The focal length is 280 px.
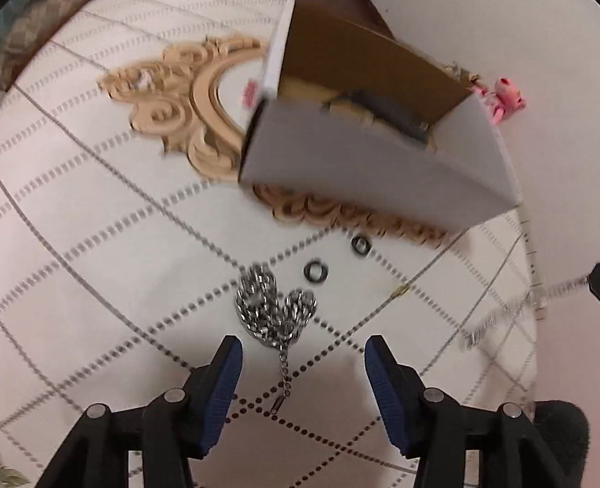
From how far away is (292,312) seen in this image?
145 mm

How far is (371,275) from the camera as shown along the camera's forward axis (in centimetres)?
17.0

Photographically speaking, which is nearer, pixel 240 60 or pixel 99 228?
pixel 99 228

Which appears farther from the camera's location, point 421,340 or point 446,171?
point 421,340

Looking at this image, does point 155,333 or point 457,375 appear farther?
point 457,375

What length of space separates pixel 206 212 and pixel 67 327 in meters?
0.099

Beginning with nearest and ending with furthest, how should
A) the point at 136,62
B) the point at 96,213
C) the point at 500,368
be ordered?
the point at 96,213 → the point at 136,62 → the point at 500,368

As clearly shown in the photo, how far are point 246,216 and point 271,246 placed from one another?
0.022 metres

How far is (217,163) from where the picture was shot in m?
0.157

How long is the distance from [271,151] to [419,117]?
7.12 inches

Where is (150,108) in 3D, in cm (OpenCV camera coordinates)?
(-9.9, -9.2, 15.2)

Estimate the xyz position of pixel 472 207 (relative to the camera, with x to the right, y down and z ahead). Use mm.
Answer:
(118, -27, 166)

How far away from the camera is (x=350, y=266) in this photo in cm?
16.7

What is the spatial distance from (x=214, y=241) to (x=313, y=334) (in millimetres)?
73

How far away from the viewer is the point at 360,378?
146mm

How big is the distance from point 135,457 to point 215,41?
30.2 cm

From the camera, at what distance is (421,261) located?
19.0cm

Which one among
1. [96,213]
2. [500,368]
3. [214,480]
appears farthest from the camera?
[500,368]

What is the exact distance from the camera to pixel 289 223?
16.1 centimetres

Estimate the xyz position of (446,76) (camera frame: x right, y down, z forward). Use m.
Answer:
(0.122, -0.145, 0.183)

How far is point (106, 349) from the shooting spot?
0.346ft

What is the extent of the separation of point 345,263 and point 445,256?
9.6cm

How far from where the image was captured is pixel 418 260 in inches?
7.44
